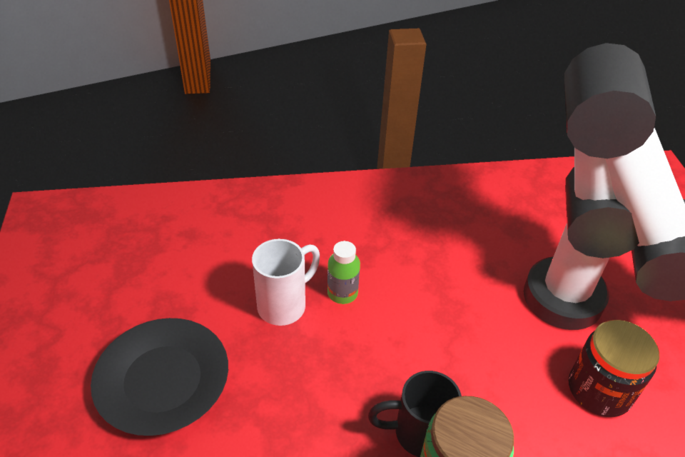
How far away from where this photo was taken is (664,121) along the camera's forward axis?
2.82 metres

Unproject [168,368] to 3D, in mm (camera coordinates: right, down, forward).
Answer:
(-226, 181, 851)

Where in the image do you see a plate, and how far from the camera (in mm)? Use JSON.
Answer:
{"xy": [159, 376], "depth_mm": 842}

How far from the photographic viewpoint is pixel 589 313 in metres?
0.89

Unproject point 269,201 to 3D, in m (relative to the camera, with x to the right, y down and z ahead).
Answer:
(-0.121, -0.045, 1.081)

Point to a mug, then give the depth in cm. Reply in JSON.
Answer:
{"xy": [282, 290], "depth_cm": 85.4}

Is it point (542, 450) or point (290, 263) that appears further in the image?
point (290, 263)

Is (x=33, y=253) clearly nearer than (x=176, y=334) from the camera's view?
No

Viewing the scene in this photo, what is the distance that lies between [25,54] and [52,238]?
2.02 meters

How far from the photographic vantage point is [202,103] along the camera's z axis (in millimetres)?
2817

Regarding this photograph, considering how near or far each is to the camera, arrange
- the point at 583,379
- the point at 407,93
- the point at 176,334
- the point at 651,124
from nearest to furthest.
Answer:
the point at 651,124 < the point at 583,379 < the point at 176,334 < the point at 407,93

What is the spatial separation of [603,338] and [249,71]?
248.3 cm

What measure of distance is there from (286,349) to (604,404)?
0.41 meters

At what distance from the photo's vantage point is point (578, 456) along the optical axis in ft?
2.58

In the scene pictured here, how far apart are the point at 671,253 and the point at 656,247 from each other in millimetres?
19

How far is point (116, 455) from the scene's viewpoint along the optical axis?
2.533 ft

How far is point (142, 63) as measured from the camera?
2930 mm

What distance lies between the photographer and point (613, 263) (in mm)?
1006

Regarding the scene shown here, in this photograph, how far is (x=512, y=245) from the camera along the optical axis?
1026mm
